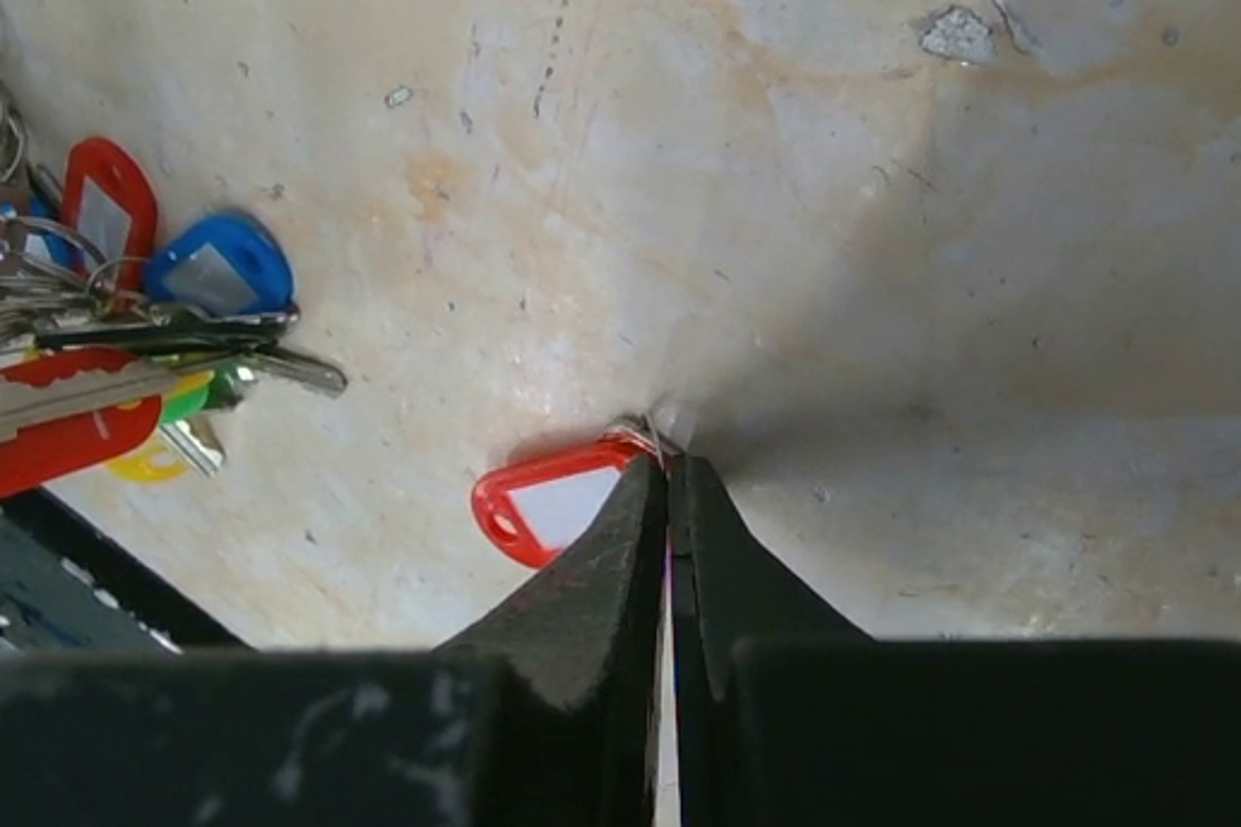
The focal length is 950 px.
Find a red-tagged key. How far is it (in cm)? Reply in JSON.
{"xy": [109, 198], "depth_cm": 19.4}
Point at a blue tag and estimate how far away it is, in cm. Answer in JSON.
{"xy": [227, 265], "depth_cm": 18.6}
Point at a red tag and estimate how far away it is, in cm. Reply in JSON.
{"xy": [51, 450], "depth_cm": 17.8}
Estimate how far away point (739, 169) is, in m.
0.121
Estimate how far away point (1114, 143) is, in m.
0.097
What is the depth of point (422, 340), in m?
0.172
